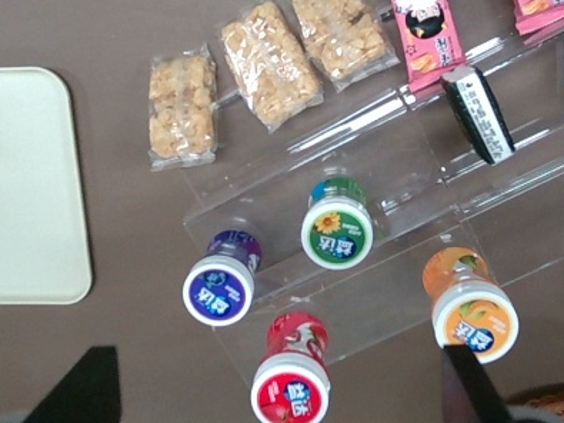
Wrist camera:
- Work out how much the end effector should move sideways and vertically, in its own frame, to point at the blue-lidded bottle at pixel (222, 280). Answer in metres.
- The gripper should go 0.069 m left and 0.075 m down.
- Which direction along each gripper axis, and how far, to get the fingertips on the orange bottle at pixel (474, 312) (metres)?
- Measured from the fingertips in the gripper frame, the orange bottle at pixel (474, 312) lies 0.111 m right, 0.073 m down and 0.202 m forward.
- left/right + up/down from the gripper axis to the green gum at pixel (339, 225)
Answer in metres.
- The alignment correction needed for the green gum at pixel (339, 225) in the gripper frame is 0.023 m right and 0.030 m down.
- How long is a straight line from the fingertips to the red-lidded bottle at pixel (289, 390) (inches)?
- 9.9 in.
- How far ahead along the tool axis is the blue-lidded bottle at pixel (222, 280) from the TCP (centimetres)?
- About 26.8 cm along the axis.
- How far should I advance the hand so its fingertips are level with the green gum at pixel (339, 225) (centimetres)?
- 26.7 cm or so.
